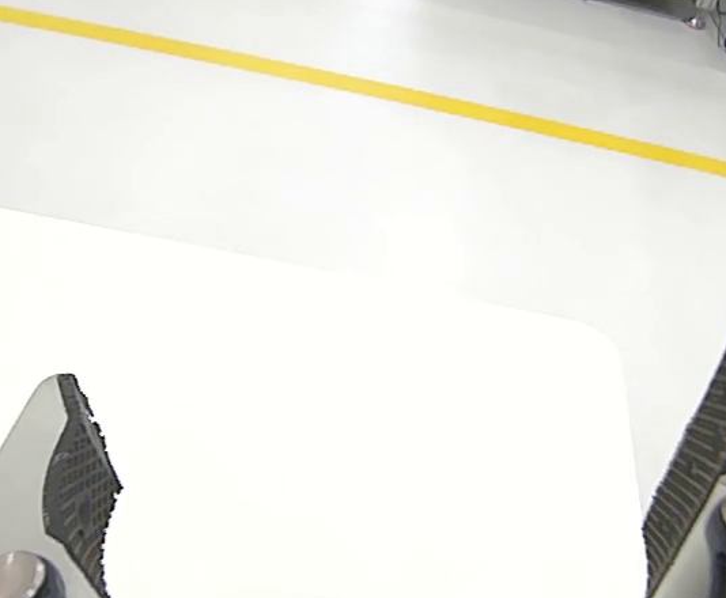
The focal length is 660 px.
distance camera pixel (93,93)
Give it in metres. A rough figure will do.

Its depth is about 1.8 metres.

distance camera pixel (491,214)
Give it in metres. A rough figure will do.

Its depth is about 1.6 metres.

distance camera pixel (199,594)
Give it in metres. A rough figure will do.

Its depth is about 0.3 metres.

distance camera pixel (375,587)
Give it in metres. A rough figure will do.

Its depth is about 0.3 metres.

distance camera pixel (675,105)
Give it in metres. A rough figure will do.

Its depth is about 2.1 metres.

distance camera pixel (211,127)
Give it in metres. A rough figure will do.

Its depth is about 1.8 metres.

